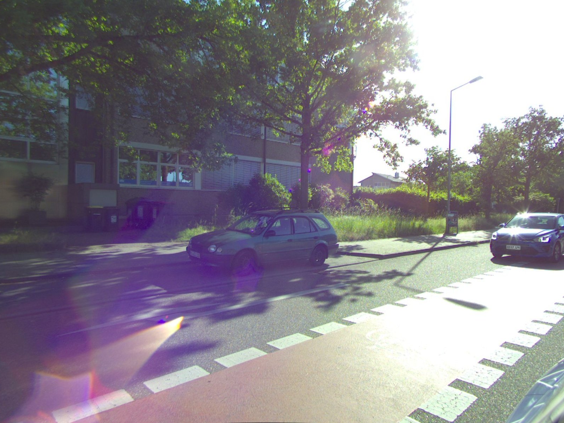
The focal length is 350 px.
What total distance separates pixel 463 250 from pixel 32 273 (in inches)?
524

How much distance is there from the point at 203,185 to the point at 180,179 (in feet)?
7.20

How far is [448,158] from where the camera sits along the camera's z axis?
896 inches

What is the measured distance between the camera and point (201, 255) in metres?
7.62

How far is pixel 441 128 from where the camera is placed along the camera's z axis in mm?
17137

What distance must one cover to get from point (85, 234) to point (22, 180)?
400 centimetres

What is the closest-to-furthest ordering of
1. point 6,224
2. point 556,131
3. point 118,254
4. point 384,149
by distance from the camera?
point 118,254 → point 6,224 → point 384,149 → point 556,131

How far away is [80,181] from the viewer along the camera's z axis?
17814mm

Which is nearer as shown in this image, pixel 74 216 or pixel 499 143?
pixel 74 216

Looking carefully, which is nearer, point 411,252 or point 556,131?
point 411,252

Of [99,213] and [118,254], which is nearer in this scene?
[118,254]

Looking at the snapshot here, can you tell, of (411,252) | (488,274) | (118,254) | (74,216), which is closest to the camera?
(488,274)

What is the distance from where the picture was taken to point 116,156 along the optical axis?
18328 mm

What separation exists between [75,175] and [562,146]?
4430 centimetres

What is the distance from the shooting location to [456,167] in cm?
2252

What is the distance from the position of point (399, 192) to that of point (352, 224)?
548 inches

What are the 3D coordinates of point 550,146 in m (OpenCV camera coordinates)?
(27.81, -6.46, 37.46)

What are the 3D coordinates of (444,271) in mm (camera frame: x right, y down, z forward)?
(3954, 1415, 8737)

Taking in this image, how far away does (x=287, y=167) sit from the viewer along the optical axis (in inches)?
1060

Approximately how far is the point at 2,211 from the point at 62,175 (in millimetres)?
2838

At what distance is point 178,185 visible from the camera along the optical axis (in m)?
21.0

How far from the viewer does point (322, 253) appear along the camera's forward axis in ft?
31.0

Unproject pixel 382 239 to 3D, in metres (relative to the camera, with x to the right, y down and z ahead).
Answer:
(4.32, 1.16, 15.33)
